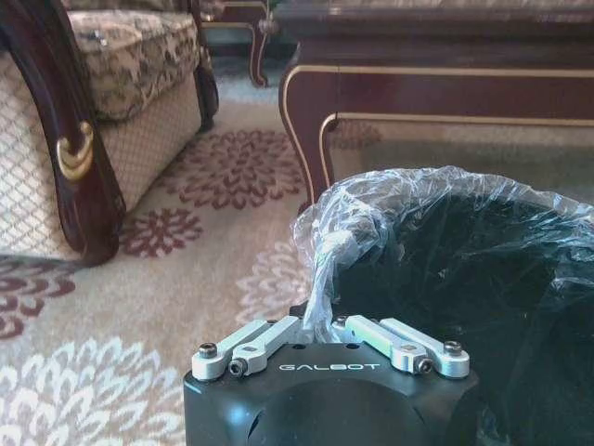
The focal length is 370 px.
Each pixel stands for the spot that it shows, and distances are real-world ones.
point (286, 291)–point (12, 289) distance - 0.591 m
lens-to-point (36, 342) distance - 0.675 m
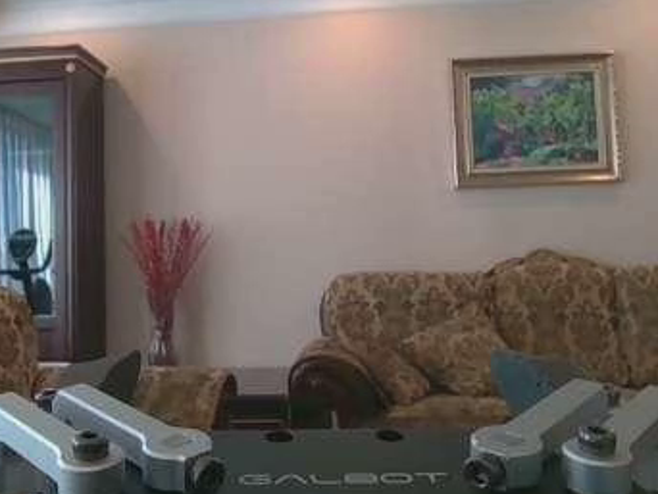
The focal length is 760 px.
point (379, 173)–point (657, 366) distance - 1.455 m
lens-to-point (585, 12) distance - 3.668 m
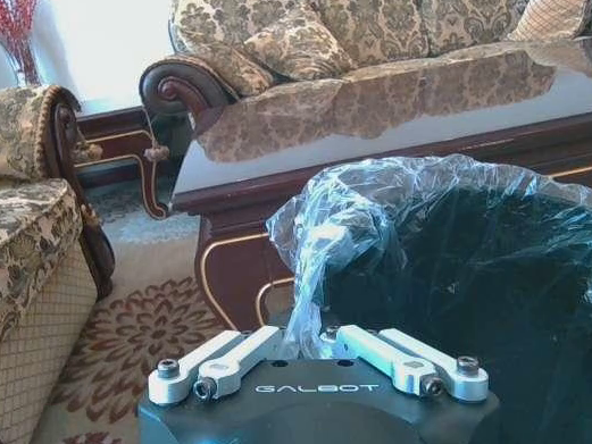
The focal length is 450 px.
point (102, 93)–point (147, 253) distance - 1.251 m
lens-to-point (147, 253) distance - 1.637 m
